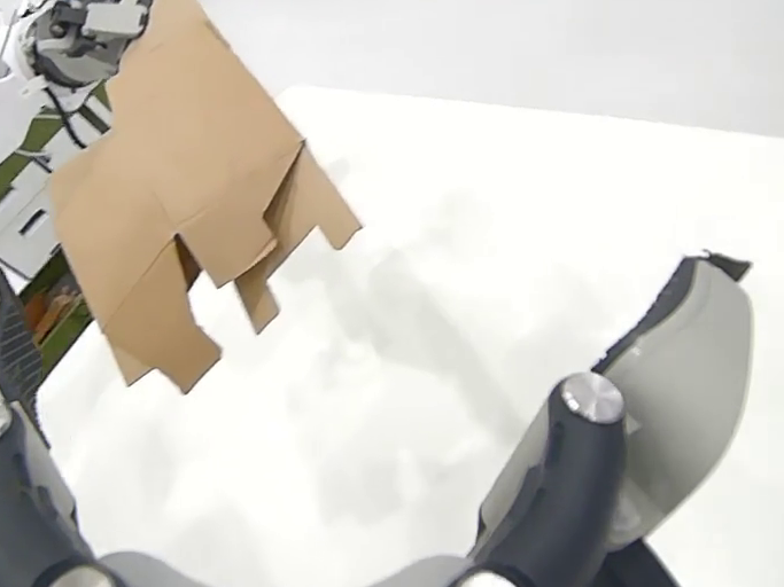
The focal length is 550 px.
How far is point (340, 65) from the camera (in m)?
2.12
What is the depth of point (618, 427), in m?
0.07
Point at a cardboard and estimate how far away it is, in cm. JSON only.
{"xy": [202, 174], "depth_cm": 29.1}
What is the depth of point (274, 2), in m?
2.96
